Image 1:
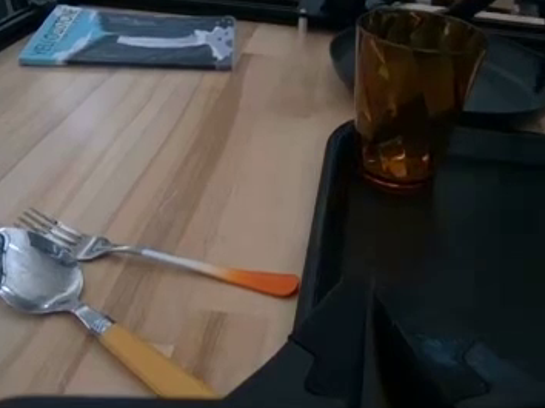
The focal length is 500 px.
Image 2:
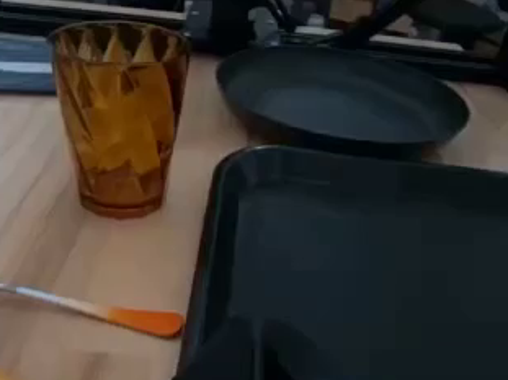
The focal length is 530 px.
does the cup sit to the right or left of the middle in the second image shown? left
